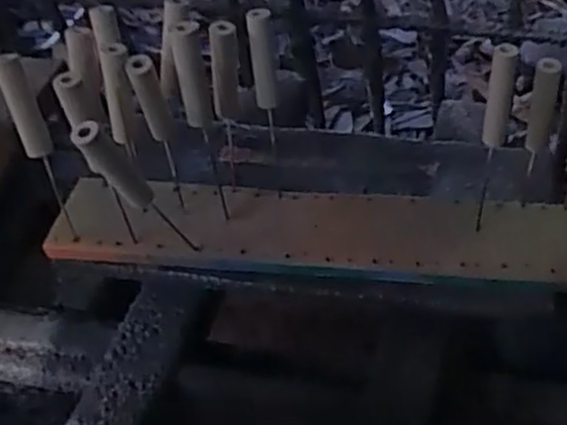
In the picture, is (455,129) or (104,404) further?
(455,129)

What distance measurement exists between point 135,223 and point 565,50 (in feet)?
2.374

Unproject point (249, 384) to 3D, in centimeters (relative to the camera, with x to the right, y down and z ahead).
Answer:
(-2.9, 15.1, 63.5)

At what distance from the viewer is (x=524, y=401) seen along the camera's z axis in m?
0.597

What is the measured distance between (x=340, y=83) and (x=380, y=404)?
181.6cm

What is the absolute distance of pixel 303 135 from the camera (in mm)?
771

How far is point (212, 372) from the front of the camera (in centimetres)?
64.8

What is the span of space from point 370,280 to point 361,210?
0.079m

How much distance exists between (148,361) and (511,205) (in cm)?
36.0

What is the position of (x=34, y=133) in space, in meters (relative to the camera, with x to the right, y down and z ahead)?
(-0.195, -0.063, 0.606)

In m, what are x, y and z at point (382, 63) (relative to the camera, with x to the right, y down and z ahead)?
(0.335, -0.504, 2.372)

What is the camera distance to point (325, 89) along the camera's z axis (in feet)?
7.512

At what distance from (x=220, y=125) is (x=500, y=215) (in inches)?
12.40

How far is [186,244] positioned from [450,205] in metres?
0.243

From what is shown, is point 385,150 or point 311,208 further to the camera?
point 385,150

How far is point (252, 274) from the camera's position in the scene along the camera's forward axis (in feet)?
2.084

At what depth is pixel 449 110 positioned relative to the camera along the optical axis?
830mm

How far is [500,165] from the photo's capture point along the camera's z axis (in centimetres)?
69.8

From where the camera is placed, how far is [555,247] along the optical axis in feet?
1.915

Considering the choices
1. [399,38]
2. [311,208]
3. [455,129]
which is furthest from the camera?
[399,38]

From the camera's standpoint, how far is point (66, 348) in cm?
74.3

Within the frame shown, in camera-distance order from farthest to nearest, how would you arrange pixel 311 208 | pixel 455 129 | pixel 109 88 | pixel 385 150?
pixel 455 129
pixel 385 150
pixel 311 208
pixel 109 88

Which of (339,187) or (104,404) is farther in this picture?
(339,187)
